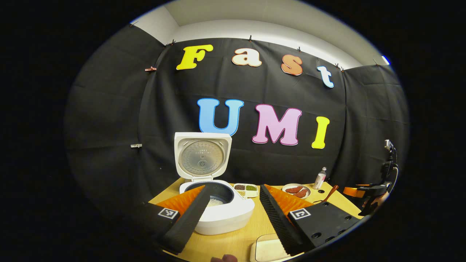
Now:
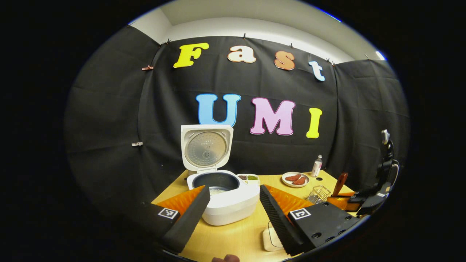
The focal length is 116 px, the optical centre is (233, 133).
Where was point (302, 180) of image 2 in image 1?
[303, 193]
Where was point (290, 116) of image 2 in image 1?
[296, 125]
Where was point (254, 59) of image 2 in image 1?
[259, 63]
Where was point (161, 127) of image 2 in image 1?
[161, 130]
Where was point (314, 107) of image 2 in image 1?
[321, 115]
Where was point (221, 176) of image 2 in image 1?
[217, 186]
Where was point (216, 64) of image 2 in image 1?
[220, 67]
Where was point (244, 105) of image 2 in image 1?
[247, 112]
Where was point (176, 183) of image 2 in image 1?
[171, 188]
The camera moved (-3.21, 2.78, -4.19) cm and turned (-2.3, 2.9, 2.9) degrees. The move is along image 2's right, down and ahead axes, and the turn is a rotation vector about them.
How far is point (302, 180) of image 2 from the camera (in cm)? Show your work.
Match in image 1: (303, 193)
Lens distortion: too large to triangulate
Depth by eye ~ 63.8 cm
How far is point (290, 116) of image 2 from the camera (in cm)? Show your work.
Match in image 1: (296, 125)
Lens distortion: too large to triangulate
Depth by eye ~ 79.1 cm
